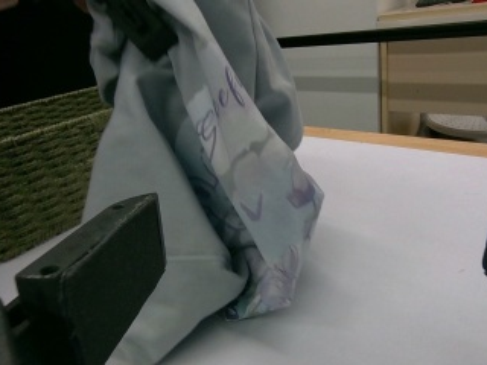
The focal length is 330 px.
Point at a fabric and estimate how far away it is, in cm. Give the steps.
Position in the image: (169, 139)
Edge pixels: (92, 181), (312, 181)
Size in the image = 312 - 92 = 220 px
Actual size ≈ 14.2 cm
Distance from the camera = focal length × actual size / size in the image = 330 × 14.2 / 220 = 21.3 cm
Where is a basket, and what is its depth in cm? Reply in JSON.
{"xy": [34, 139], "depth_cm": 35.9}
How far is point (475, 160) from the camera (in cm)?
41.7
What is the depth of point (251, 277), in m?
0.242
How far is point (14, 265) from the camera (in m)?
0.355
